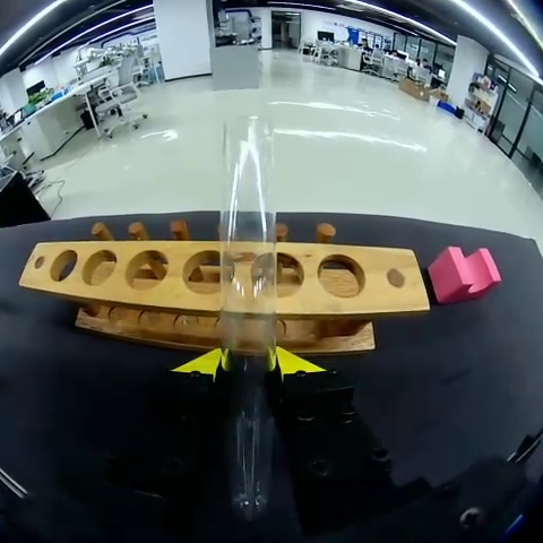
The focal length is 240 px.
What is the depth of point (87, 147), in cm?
202.5
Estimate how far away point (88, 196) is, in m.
1.494
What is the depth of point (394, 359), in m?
0.152
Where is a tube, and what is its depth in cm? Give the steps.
Position in the image: (249, 257)
Edge pixels: (221, 318), (275, 318)
Size in the image = 275 − 221 = 54 px
Physical size ≈ 2.0 cm
Distance = focal length × physical size / size in the image = 240 × 2.0 / 54 = 8.9 cm
